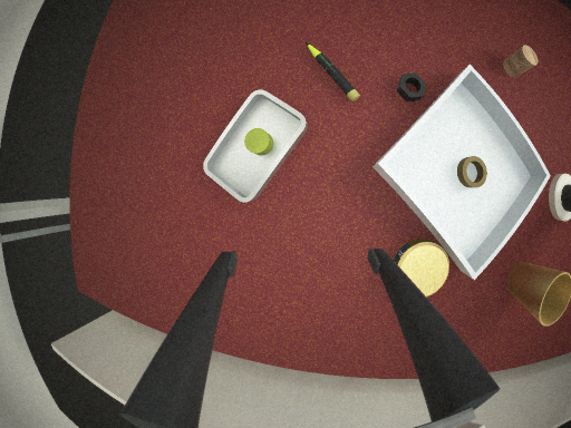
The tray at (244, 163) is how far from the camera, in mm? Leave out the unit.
370
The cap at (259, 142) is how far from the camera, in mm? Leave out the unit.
336
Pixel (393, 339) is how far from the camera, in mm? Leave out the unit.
354
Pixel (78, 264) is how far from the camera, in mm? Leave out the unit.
490
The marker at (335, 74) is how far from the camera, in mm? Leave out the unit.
318
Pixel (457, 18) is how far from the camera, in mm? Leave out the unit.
272
